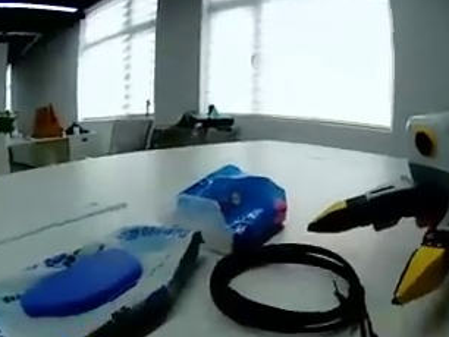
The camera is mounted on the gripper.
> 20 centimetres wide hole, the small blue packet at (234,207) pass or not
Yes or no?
yes
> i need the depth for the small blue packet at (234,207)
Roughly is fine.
0.34 metres
